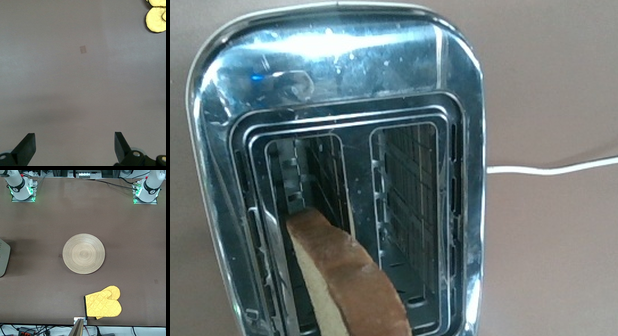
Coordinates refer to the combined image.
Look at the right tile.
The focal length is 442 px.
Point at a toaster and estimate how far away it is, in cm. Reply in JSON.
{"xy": [234, 91], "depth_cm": 19.6}
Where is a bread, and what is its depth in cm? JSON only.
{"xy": [355, 305], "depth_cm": 14.1}
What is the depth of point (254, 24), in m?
0.19
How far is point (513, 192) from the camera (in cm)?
50.1
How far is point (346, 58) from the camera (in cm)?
20.6
